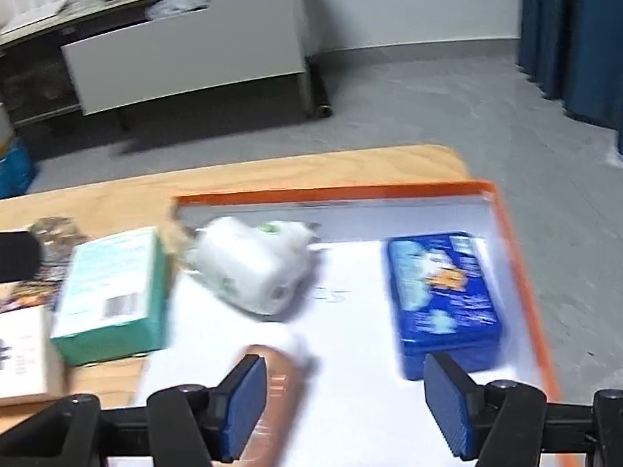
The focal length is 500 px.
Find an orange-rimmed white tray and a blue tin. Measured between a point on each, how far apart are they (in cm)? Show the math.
Orange-rimmed white tray: at (363, 422), depth ≈ 25.1 cm
Blue tin: at (441, 298), depth ≈ 27.1 cm
Difference in the image plane ≈ 7.7 cm
Depth difference = 27.1 - 25.1 = 2.0 cm
Total distance = √(difference in the image plane² + depth difference²) = √(7.7² + 2.0²) = 8.0 cm
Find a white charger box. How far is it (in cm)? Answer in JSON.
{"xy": [5, 365], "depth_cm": 25.6}
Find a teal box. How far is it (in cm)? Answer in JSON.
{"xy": [112, 298], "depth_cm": 29.9}
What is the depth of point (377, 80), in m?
1.571
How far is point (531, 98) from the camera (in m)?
1.408
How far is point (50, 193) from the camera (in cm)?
48.1
